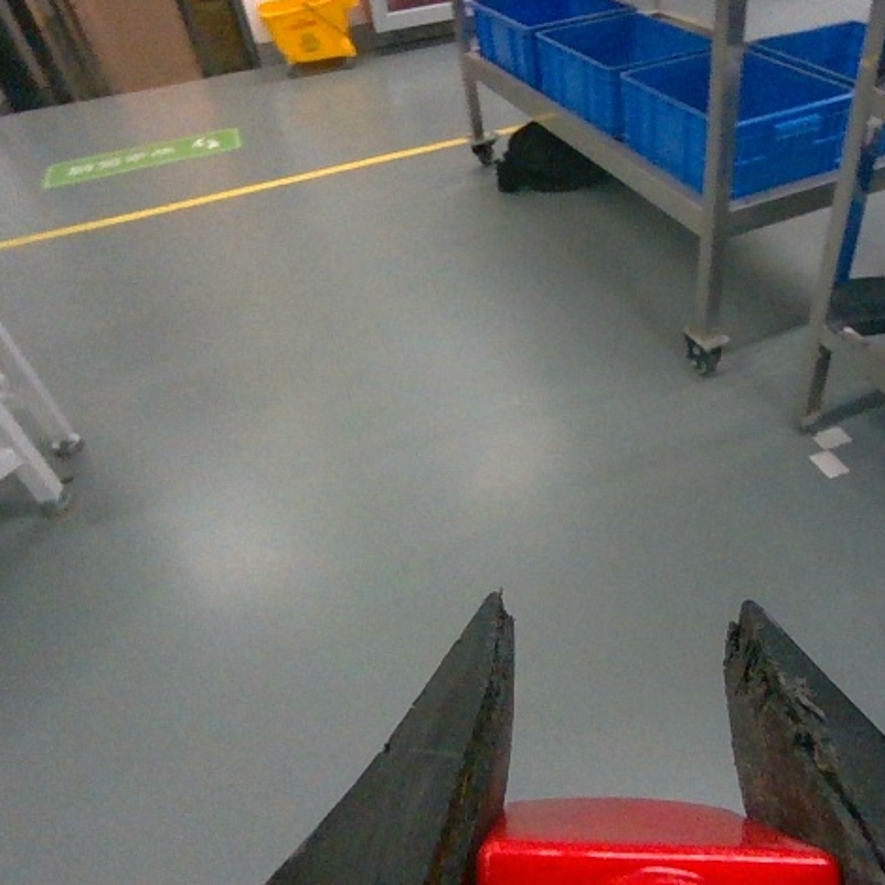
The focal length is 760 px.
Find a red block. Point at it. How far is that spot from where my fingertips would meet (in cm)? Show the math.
Where the fingertips would meet: pixel (617, 621), depth ≈ 10.1 cm
Red block: pixel (691, 857), depth ≈ 7.2 cm
Ahead = object depth − fingertip depth = 7.2 − 10.1 = -2.9 cm
Right of the fingertips ≈ 0.5 cm
Down from the fingertips ≈ 1.6 cm
Distance = √(ahead² + right² + down²) = √((-2.9)² + 0.5² + 1.6²) = 3.3 cm
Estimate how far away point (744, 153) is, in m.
1.444
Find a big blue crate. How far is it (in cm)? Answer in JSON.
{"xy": [644, 38], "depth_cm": 211.7}
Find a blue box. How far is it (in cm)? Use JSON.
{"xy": [791, 123], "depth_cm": 145.2}
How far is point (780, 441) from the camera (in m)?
1.543
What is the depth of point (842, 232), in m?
1.258
